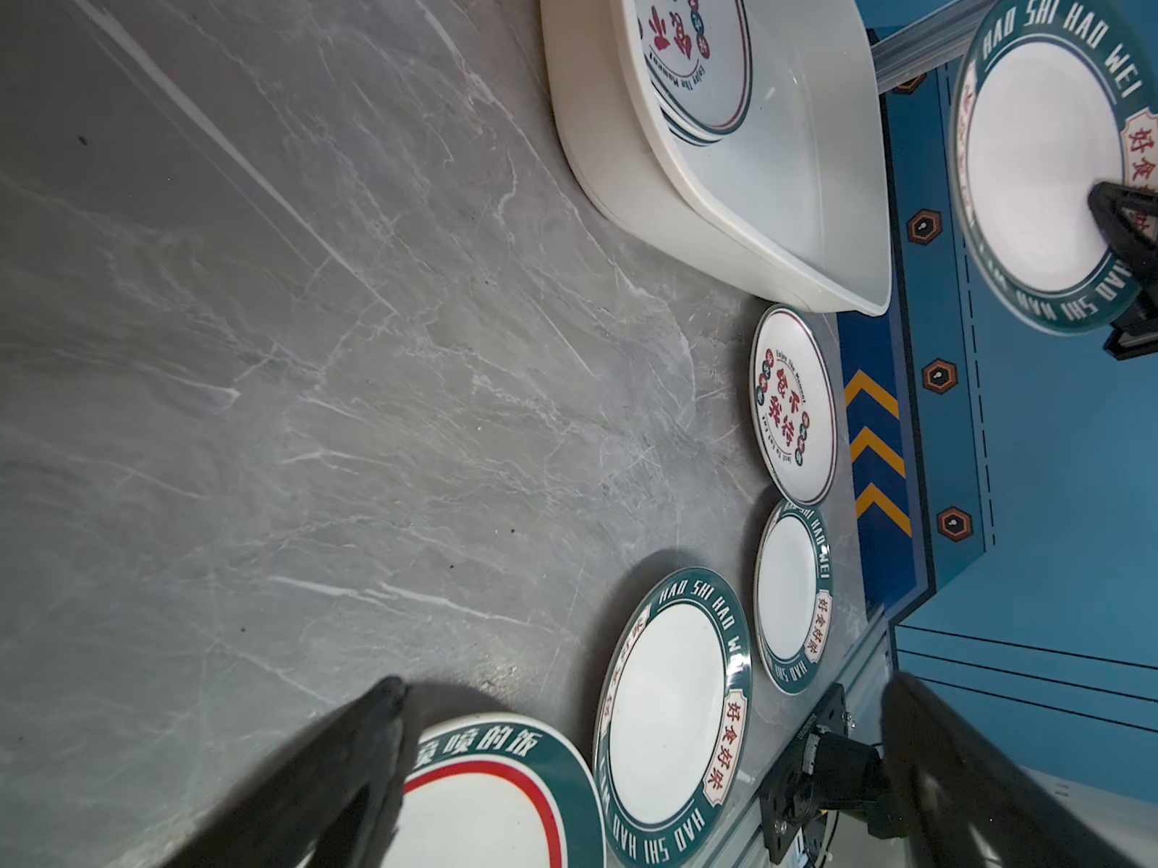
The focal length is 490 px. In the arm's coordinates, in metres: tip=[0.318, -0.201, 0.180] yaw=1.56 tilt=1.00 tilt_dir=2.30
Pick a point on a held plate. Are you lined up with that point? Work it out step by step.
Held plate: at (1040, 157)
Spot straight below the gripper: (336, 597)
Offset right in the picture ≈ 0.278 m
Offset up in the picture ≈ 0.224 m
Picture right, in the arm's axes = (cos(yaw), sin(yaw)) = (cos(1.56), sin(1.56)) = (0.011, 1.000)
Picture up, in the arm's axes = (-sin(yaw), cos(yaw)) = (-1.000, 0.011)
Move = offset right · picture right + offset up · picture up = 0.278 · (0.011, 1.000) + 0.224 · (-1.000, 0.011) = (-0.221, 0.280) m
Goal = tip + move = (0.318, -0.201) + (-0.221, 0.280) = (0.097, 0.079) m
Length of the move = √((-0.221)² + 0.280²) = 0.357 m
Lined up (within 0.02 m)? 0.357 ≥ 0.02, so no
